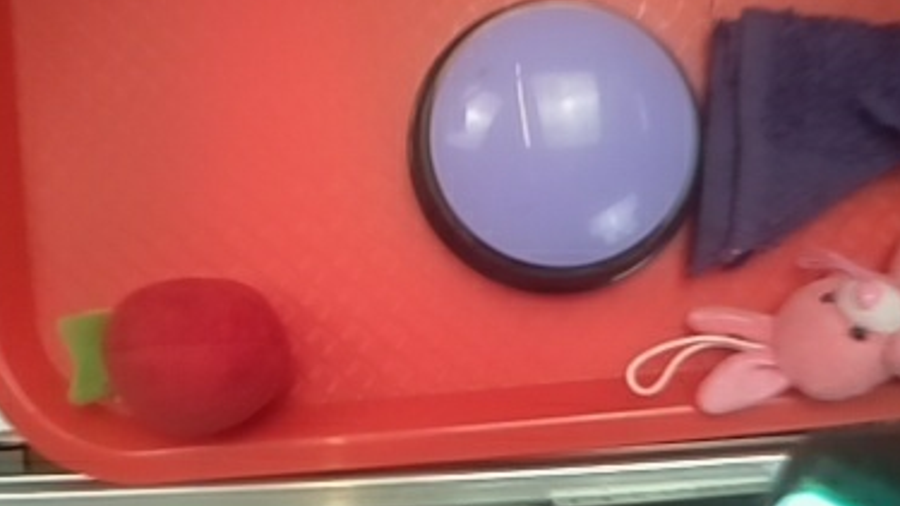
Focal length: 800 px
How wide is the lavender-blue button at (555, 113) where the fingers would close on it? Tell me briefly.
Roughly 76 mm.
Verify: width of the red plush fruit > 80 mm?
no
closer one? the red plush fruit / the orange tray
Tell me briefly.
The red plush fruit.
